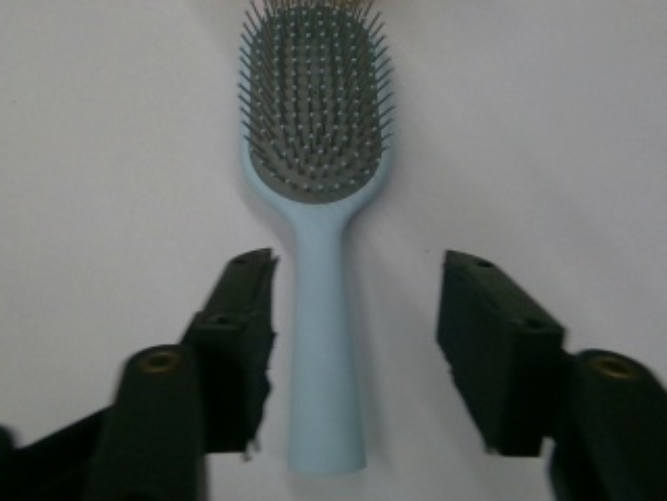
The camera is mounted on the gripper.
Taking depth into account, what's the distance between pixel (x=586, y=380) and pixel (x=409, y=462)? ~14.3 centimetres
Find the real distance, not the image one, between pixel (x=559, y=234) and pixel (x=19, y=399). ~25.9 centimetres
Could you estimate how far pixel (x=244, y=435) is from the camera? ~7.4 centimetres
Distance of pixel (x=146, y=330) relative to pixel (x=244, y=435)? ~14.6 centimetres
